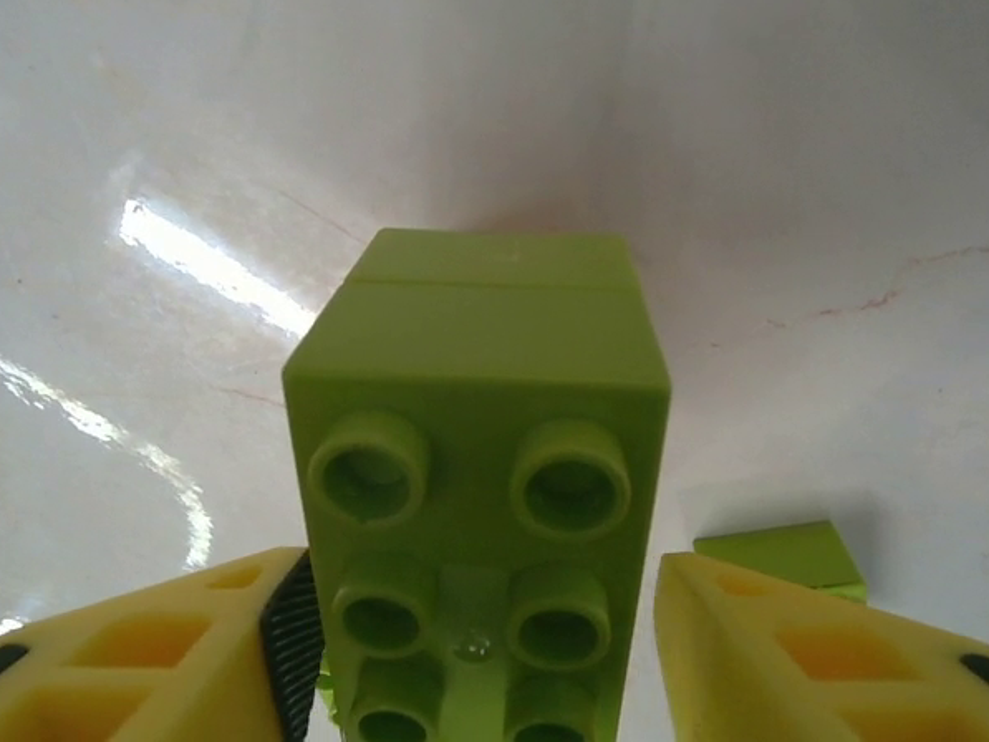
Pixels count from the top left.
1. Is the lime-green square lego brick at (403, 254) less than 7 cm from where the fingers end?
yes
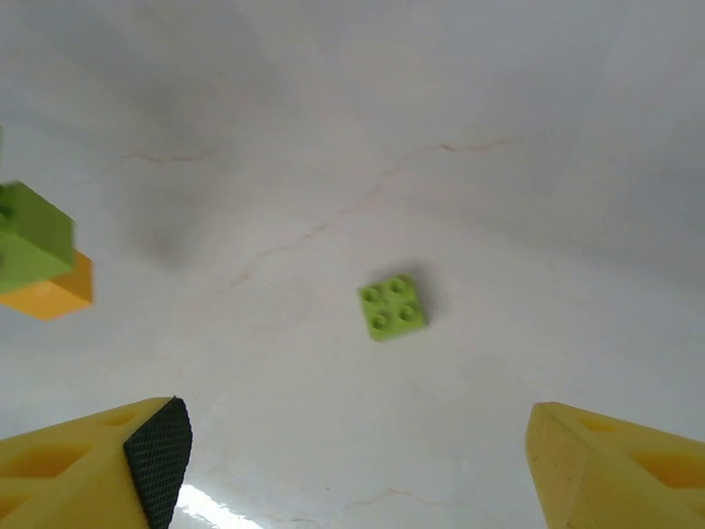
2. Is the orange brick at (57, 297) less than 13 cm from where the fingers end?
no
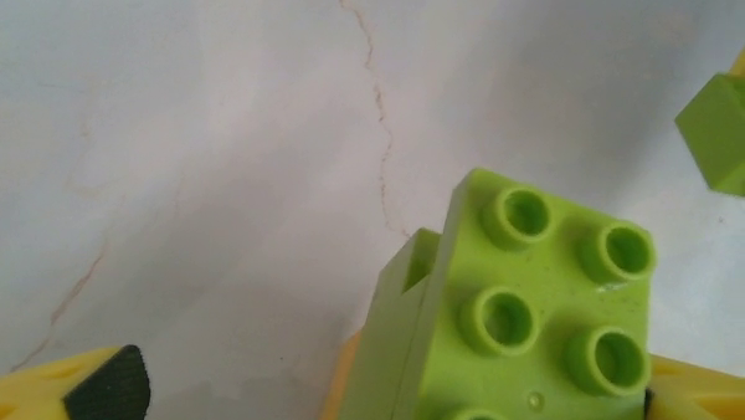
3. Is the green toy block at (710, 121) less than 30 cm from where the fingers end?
yes
